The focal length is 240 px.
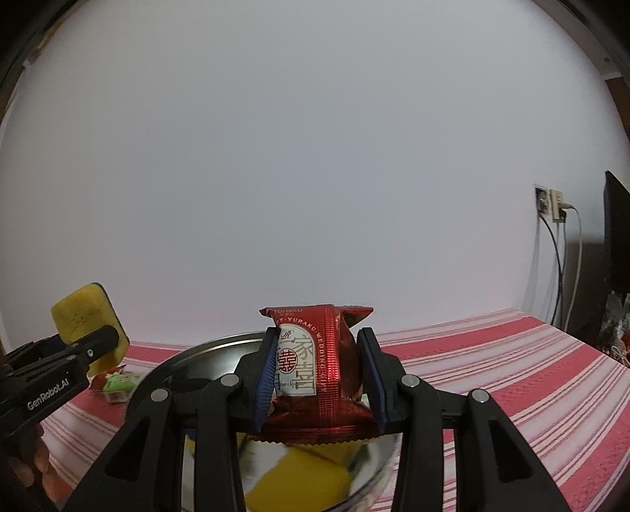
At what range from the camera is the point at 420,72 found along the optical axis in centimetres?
33.9

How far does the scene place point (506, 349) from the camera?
0.311 metres

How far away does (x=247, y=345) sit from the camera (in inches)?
12.62

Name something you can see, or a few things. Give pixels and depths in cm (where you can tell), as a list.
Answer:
- red-and-white striped cloth (512, 366): 26.3 cm
- red snack packet (317, 358): 9.8 cm
- dark screen (616, 232)

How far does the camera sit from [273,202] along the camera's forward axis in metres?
0.381

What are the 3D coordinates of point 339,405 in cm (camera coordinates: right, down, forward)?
(0.9, 5.6, 8.9)

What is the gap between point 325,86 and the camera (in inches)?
13.34

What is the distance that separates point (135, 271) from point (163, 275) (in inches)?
2.86

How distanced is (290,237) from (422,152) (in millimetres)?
289

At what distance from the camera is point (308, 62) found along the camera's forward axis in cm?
32.4

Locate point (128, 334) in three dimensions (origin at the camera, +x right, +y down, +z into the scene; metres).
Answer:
(-0.434, 0.149, 0.411)

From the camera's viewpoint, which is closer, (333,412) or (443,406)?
(443,406)

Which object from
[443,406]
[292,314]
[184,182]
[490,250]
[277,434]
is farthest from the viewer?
[490,250]

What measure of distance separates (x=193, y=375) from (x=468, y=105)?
702 mm

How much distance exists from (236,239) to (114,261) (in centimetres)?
29.2

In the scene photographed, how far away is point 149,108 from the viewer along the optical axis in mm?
312

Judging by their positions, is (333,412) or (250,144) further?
(250,144)

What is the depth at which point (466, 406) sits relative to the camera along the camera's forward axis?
2.41 inches
